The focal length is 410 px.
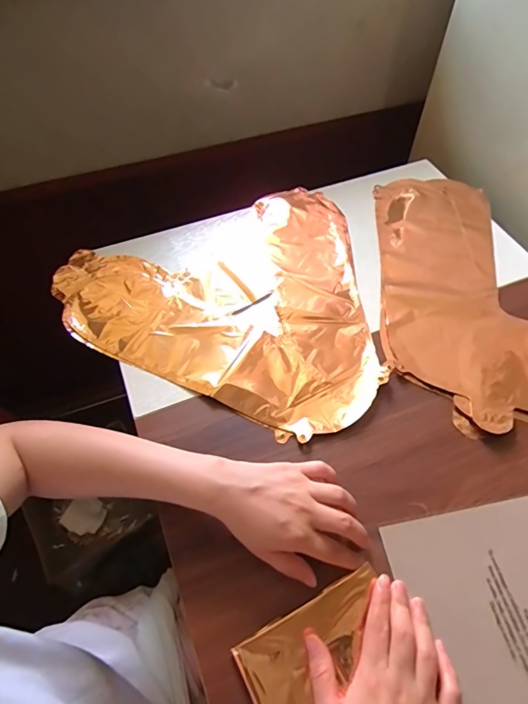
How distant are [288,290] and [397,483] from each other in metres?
0.27

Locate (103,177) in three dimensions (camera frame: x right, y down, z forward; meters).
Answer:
(-0.283, -0.309, 0.728)

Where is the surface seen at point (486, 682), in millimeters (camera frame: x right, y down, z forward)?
(175, 261, 325)

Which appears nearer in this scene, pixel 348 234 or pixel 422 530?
pixel 422 530

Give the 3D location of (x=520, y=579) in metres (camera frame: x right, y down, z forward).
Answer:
(0.225, 0.200, 0.362)

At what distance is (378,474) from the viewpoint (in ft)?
1.36

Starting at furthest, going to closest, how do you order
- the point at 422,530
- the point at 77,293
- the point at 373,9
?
the point at 373,9 > the point at 77,293 > the point at 422,530

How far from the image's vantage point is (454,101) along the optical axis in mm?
771

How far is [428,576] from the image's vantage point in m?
0.36

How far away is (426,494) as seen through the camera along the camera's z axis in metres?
0.40

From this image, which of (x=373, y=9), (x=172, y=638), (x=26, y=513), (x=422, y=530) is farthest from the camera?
(x=26, y=513)

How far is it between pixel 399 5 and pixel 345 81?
154 mm

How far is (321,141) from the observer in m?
0.88

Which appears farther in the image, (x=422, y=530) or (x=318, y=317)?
(x=318, y=317)

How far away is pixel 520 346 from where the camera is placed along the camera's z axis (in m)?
0.49

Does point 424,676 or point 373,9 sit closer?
point 424,676

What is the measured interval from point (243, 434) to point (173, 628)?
250 mm

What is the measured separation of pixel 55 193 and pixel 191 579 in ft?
2.17

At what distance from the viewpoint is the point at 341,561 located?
13.93 inches

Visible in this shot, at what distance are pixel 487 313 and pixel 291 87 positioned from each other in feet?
2.15

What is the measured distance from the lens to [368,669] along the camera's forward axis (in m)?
0.31

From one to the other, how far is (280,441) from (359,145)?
752 mm

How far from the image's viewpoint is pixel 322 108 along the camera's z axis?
36.87 inches
